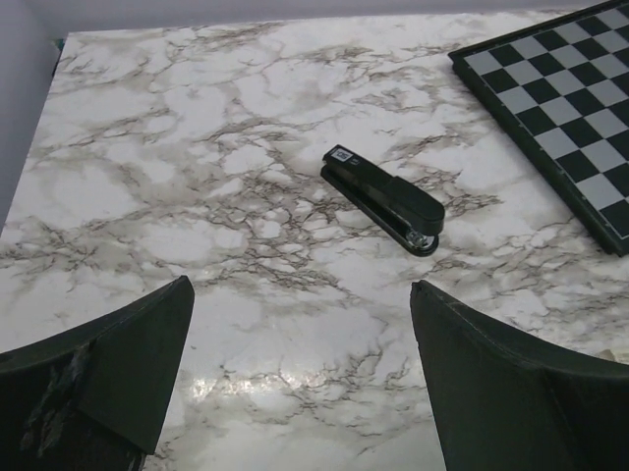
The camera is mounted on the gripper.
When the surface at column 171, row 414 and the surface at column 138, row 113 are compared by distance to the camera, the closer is the surface at column 171, row 414.
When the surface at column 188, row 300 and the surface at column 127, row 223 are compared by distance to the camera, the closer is the surface at column 188, row 300.
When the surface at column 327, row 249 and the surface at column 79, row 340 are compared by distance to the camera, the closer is the surface at column 79, row 340.
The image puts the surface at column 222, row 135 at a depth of 0.467 m.
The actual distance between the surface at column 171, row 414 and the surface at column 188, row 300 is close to 0.241 m.
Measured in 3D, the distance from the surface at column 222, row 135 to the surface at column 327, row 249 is 0.198 m.
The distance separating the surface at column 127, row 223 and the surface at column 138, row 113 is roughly 0.161 m.
